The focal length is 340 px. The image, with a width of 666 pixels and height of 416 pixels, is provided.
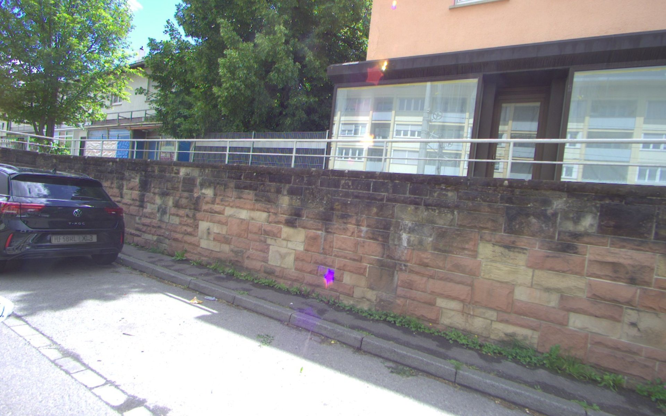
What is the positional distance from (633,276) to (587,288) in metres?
0.38

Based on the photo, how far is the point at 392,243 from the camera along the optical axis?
446 centimetres

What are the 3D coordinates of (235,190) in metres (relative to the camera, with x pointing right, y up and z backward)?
(-1.73, 0.46, -5.98)

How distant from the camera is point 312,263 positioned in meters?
5.09

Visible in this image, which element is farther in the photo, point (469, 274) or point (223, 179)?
point (223, 179)

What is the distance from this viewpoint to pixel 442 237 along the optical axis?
4.11 meters

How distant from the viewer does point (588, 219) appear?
3.37m

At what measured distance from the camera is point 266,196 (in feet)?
18.3

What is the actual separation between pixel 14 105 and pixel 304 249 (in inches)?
569

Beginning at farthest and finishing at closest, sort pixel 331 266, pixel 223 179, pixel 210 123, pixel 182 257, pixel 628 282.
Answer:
pixel 210 123
pixel 182 257
pixel 223 179
pixel 331 266
pixel 628 282

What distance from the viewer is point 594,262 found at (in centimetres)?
338

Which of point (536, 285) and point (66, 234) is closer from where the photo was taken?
point (536, 285)

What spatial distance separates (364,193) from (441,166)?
130 inches

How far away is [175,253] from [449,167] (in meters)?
6.03

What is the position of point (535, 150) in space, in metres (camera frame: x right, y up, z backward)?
(4.23, 1.34, -7.19)

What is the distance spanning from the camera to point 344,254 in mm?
4785

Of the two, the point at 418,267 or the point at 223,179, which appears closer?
the point at 418,267

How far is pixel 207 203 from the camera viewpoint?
632cm

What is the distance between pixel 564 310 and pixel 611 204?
1.10 meters

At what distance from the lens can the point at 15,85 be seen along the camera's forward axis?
41.6 feet

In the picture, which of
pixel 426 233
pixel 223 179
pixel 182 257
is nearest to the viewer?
pixel 426 233

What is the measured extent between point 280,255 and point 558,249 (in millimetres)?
3680

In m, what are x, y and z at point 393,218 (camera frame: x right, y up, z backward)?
(0.76, -0.02, -4.45)
